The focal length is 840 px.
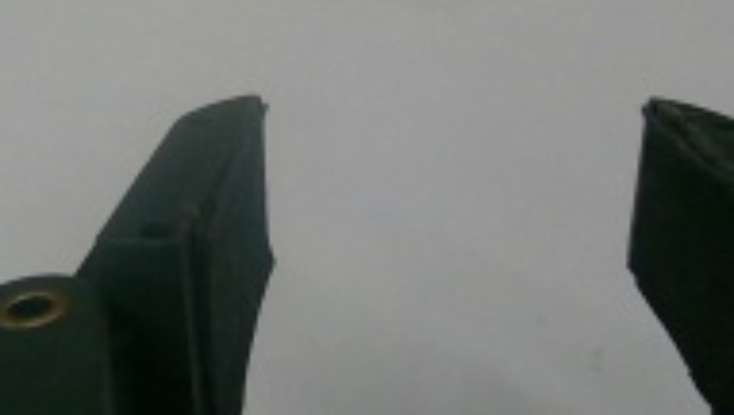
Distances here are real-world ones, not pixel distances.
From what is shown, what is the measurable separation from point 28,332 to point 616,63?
0.685ft

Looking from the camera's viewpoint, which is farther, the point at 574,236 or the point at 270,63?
the point at 270,63

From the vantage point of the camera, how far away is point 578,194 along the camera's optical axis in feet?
0.70

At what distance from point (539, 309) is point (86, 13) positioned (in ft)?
0.55

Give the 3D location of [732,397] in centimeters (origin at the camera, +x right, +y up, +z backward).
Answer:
(3.7, -1.9, -8.5)

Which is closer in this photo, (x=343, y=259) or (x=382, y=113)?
(x=343, y=259)

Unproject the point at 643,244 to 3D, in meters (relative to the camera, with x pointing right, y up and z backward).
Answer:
(0.035, -0.004, -0.105)

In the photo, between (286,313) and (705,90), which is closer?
(286,313)

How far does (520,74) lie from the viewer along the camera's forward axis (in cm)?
24.0

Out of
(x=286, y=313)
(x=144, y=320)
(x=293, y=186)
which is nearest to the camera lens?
(x=144, y=320)

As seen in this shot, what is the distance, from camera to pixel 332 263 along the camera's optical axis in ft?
0.66

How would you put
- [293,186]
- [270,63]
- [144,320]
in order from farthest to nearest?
1. [270,63]
2. [293,186]
3. [144,320]

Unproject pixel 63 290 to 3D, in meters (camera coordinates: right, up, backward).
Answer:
(-0.026, -0.007, -0.073)

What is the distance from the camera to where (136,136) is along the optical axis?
0.23 metres

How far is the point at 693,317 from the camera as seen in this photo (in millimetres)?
92

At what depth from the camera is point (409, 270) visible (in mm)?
198

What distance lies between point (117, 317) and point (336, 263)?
0.416 ft

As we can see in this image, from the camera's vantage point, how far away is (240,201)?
8.9 centimetres

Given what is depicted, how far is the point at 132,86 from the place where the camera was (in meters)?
0.24

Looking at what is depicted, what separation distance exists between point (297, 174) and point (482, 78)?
63mm

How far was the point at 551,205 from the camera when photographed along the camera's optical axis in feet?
0.69

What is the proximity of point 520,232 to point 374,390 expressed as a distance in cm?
5.4
